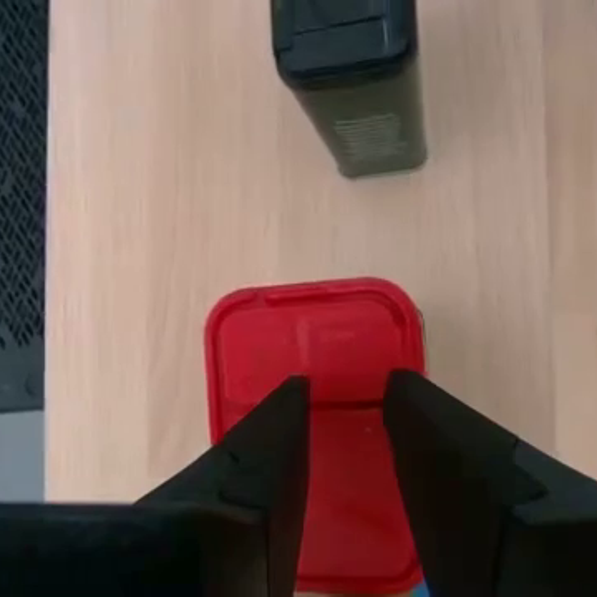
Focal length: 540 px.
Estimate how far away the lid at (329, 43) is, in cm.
11.3
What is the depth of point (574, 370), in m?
0.309
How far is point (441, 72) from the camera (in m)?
0.189
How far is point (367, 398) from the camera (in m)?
0.109
